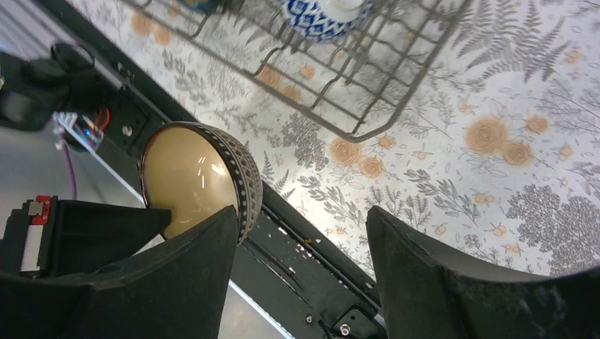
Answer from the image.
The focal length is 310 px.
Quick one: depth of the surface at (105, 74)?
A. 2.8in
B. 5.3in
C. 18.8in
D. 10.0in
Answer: C
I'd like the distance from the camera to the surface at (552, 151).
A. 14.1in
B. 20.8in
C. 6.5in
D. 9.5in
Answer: A
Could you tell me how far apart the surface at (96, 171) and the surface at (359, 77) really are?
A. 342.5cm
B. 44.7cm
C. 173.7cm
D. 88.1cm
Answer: B
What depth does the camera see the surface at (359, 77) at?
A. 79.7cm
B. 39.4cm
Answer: B
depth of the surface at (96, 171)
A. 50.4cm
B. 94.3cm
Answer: A
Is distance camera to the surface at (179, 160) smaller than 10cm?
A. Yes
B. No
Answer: B
